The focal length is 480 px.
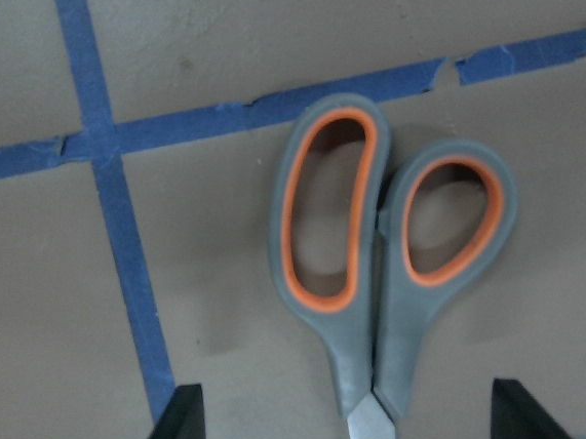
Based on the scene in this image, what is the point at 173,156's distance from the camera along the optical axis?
0.159 metres

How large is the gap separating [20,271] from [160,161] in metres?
0.060

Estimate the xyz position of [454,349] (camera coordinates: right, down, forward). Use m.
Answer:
(0.056, 0.045, 0.164)

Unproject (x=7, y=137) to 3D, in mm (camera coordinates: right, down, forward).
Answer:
(-93, -27, 159)

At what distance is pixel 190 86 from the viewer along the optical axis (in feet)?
0.515

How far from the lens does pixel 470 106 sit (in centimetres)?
15.7

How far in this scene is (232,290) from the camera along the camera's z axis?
16.2 centimetres

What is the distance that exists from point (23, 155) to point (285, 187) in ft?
0.285

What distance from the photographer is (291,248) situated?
0.528 ft

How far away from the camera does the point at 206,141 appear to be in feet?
0.520

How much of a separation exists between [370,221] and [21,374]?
0.426 feet

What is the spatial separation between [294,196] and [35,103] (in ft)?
0.293

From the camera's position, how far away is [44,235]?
0.161 m

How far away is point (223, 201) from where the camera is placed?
0.160 meters

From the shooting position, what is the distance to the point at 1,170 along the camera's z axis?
0.524 ft

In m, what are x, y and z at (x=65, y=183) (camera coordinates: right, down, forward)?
(-0.075, -0.012, 0.160)

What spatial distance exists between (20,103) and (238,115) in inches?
2.79

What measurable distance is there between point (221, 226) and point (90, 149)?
4.9 cm
